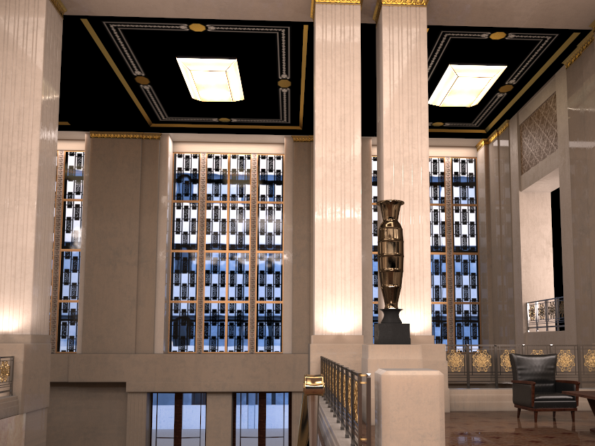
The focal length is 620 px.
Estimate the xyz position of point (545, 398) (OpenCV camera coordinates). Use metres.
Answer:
(3.08, 2.18, 7.46)

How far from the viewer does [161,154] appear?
16510mm

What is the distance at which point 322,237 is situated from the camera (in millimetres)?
9271

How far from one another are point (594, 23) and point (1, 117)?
31.4ft

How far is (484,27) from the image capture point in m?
10.9

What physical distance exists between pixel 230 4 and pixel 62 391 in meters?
10.5

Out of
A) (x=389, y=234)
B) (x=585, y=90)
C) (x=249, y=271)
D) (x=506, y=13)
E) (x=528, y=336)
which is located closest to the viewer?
(x=389, y=234)

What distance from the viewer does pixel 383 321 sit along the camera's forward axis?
25.4 ft

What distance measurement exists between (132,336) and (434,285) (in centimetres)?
792

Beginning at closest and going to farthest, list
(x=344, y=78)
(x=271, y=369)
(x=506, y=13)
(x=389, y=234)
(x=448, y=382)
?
(x=389, y=234) < (x=448, y=382) < (x=344, y=78) < (x=506, y=13) < (x=271, y=369)

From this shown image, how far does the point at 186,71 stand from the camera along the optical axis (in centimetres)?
1291

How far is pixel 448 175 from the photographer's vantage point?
17.1 m

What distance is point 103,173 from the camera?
16.3 metres

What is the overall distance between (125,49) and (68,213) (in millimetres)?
6083

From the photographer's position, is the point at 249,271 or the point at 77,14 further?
the point at 249,271

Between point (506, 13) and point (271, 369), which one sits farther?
point (271, 369)

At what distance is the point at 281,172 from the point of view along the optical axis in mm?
17051

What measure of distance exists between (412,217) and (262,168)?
8.29 m

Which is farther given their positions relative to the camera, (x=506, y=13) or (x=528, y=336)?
(x=528, y=336)

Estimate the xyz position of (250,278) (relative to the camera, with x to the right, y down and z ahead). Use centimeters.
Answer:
(-123, 147, 1648)

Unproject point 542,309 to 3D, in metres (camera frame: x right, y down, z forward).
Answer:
(5.23, 1.84, 13.01)

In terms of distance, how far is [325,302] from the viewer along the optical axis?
29.8 feet

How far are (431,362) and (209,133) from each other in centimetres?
984
